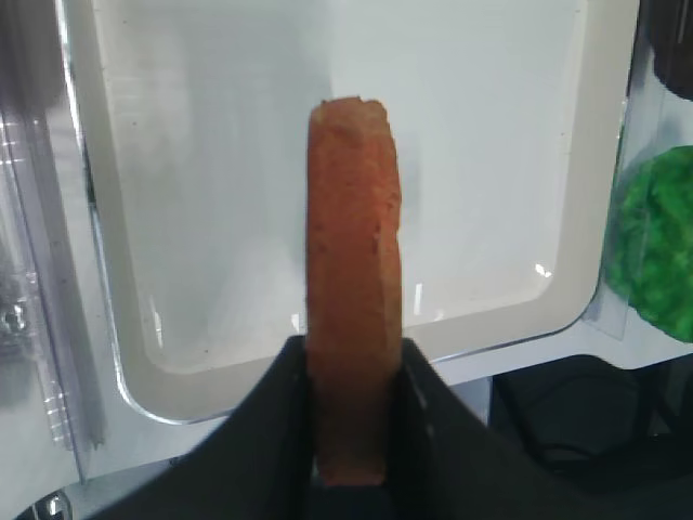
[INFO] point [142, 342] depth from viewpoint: 237 millimetres
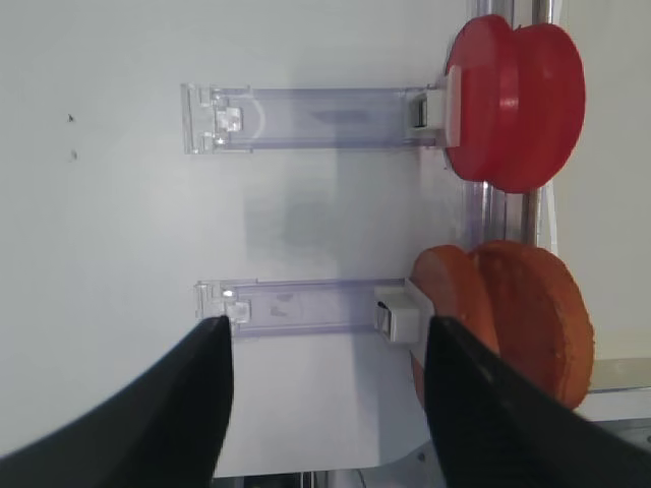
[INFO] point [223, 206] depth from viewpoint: 293 millimetres
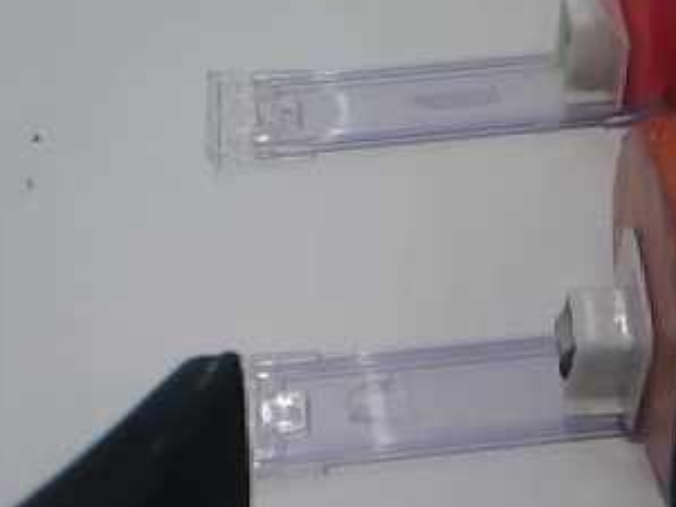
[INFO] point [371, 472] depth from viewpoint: 328 millimetres
